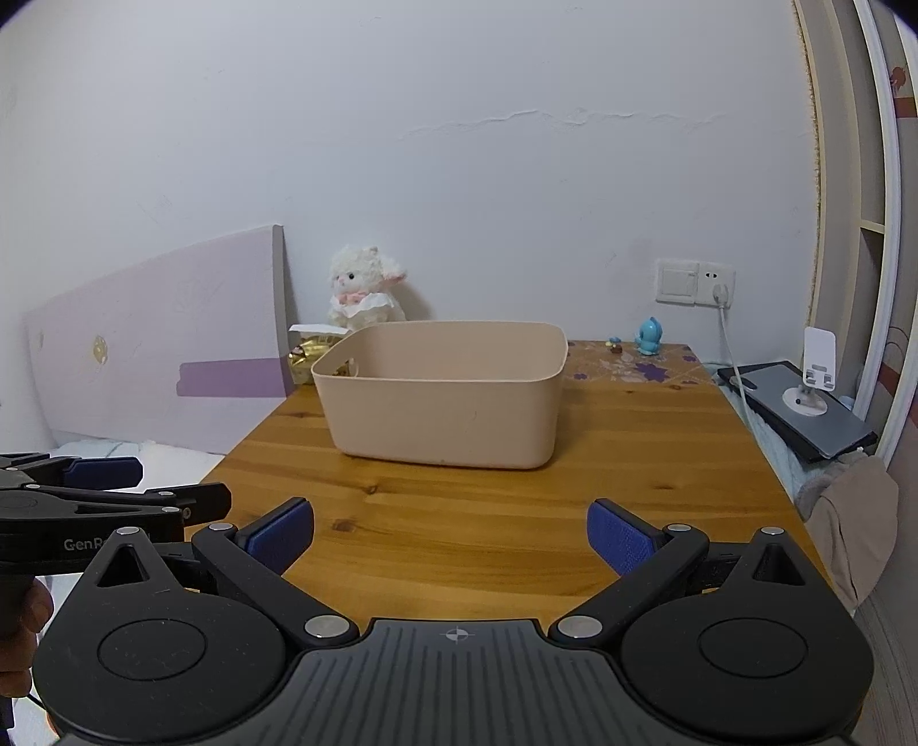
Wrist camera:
Q1. Which is nearer in depth, the small blue figurine at pixel <649, 336> or the beige plastic bin at pixel <442, 395>? Reply in plain English.
A1. the beige plastic bin

Q2. Any idea how wide the beige plastic bin at pixel <442, 395> is? In meters, please. Reply in plain English.
A2. It's about 0.268 m across.

Q3. Out of the wooden table at pixel <516, 516> and the white plush lamb at pixel <364, 286>, which one is the farther away? Reply in plain English.
A3. The white plush lamb sits farther back.

